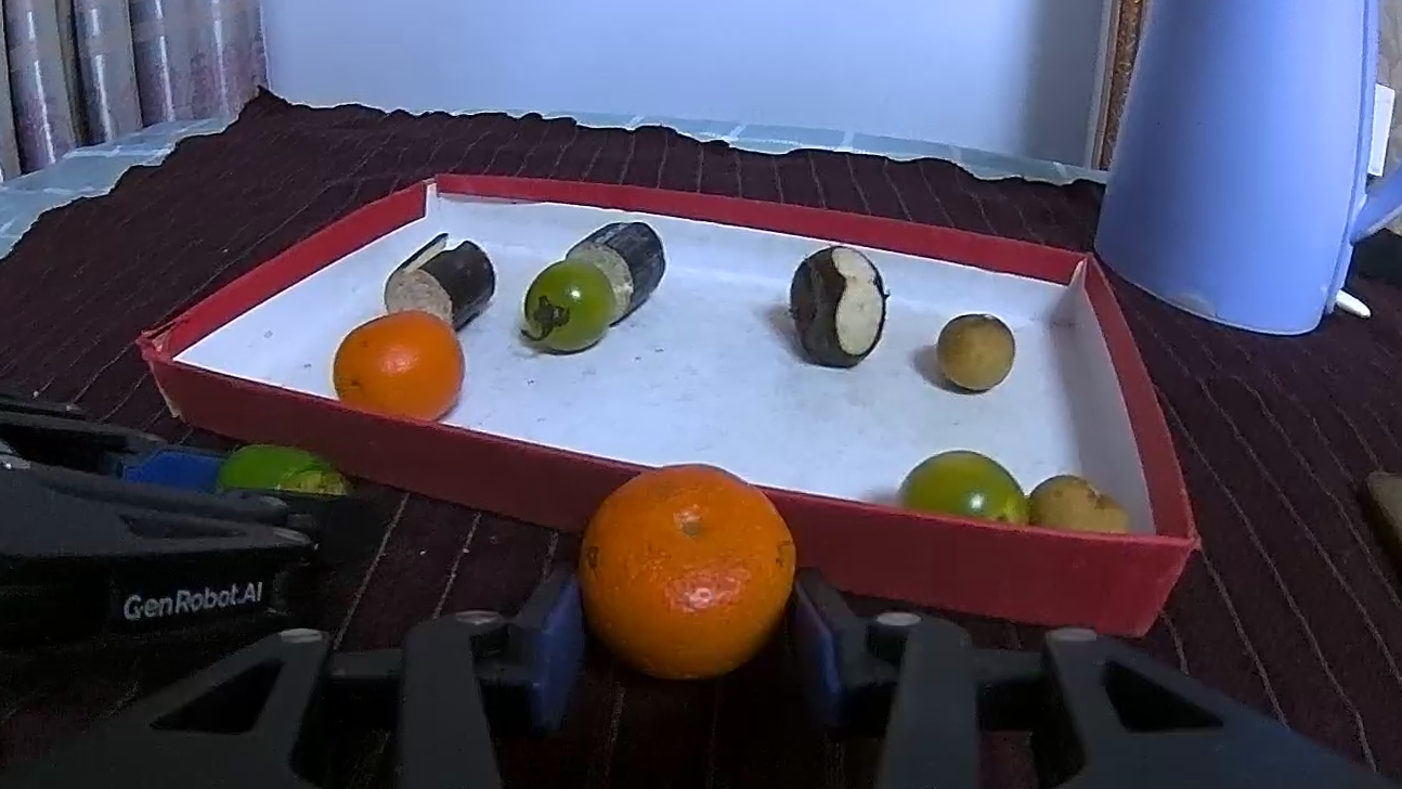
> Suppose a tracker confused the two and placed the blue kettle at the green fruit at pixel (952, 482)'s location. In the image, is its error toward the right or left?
Left
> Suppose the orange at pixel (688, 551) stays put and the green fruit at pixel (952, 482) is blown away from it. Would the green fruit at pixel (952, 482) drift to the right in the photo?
Yes
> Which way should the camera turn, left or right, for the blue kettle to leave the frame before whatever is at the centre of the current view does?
Left
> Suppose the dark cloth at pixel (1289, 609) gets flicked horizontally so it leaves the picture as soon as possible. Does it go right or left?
Right
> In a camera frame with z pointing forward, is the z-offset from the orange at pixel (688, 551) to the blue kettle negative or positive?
Positive
